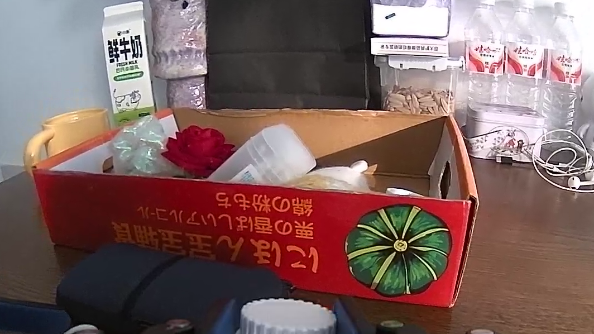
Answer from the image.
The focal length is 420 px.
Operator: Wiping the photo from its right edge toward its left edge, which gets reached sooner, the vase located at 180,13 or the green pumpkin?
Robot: the green pumpkin
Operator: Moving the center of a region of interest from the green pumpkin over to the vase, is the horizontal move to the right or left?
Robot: left
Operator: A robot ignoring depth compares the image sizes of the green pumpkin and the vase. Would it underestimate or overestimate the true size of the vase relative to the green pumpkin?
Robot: underestimate
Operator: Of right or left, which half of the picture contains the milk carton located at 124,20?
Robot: left
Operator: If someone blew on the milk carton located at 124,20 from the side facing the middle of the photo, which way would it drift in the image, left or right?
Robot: left
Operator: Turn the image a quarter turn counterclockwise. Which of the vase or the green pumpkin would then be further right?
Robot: the green pumpkin
